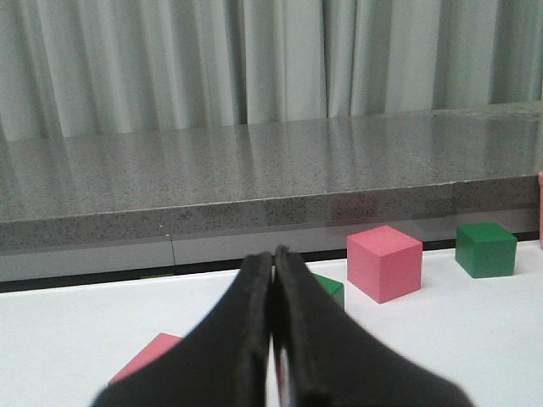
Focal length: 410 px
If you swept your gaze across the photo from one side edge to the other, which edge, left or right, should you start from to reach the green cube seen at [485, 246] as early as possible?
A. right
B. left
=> A. right
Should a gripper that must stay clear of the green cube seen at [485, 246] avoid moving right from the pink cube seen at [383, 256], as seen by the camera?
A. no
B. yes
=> B. yes
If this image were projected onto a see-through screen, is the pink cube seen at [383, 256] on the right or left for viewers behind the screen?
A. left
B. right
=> A. left
